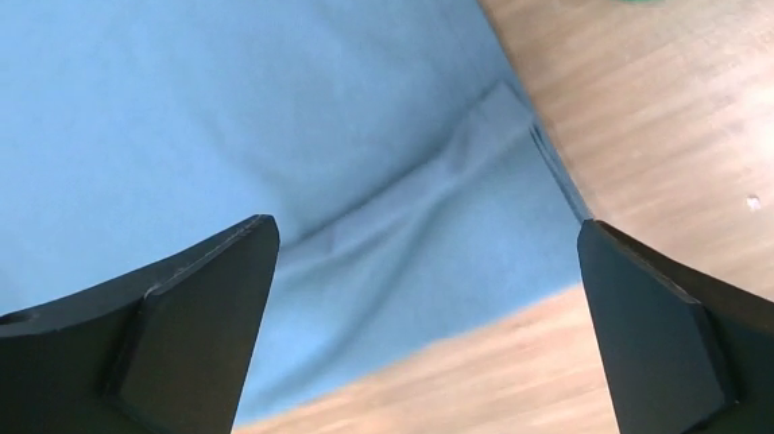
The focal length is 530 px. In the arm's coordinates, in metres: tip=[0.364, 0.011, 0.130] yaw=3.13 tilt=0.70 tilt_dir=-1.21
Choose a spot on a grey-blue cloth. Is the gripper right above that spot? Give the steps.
Grey-blue cloth: pixel (244, 27)
Going straight down, the gripper lands at: (498, 151)
Gap right in the picture ≈ -0.137 m
Gap up in the picture ≈ 0.058 m
Picture right, in the arm's axes = (cos(yaw), sin(yaw)) = (cos(3.13), sin(3.13)) = (-1.000, 0.012)
Picture up, in the arm's axes = (-sin(yaw), cos(yaw)) = (-0.012, -1.000)
Move = gap right · picture right + gap up · picture up = -0.137 · (-1.000, 0.012) + 0.058 · (-0.012, -1.000) = (0.136, -0.060) m
New position = tip + move = (0.364, 0.011) + (0.136, -0.060) = (0.500, -0.049) m
Length of the move = √(0.136² + (-0.060)²) = 0.149 m
Lined up (within 0.02 m)? 0.149 ≥ 0.02, so no
